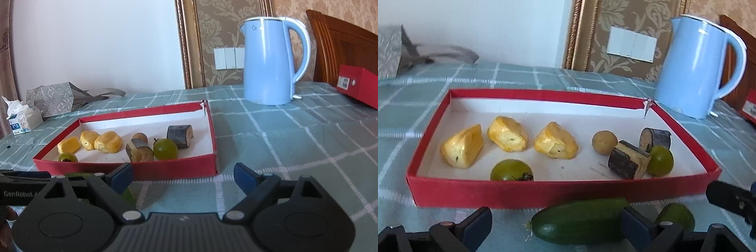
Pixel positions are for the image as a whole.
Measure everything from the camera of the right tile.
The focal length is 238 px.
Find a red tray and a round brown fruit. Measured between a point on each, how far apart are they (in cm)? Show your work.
Red tray: pixel (560, 194), depth ≈ 18.5 cm
Round brown fruit: pixel (604, 143), depth ≈ 26.8 cm
Difference across the image ≈ 6.8 cm
Depth difference = 26.8 − 18.5 = 8.3 cm
Total distance = √(difference across the image² + depth difference²) = √(6.8² + 8.3²) = 10.7 cm
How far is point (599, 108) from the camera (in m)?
0.362
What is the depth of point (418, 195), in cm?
16.2
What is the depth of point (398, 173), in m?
0.196
